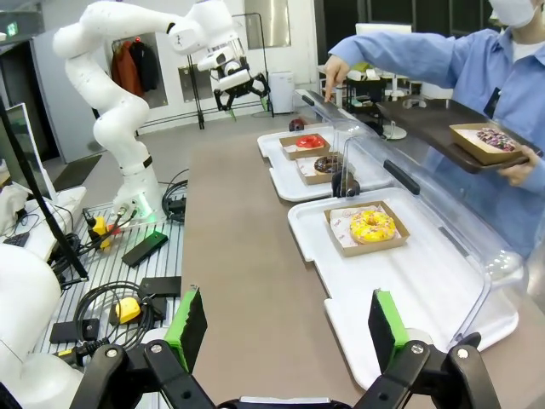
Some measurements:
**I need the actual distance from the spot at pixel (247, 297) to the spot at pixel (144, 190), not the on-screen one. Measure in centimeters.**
63.6 centimeters or so.

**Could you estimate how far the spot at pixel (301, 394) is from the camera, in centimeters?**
About 37.0 centimeters from the camera.

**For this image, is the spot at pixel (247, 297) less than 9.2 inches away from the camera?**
No.

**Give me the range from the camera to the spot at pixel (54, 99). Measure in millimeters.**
It's 3250 millimeters away.

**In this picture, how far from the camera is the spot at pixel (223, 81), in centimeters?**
Looks like 67.0 centimeters.

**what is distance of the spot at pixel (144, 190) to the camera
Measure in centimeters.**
97.9 centimeters from the camera.

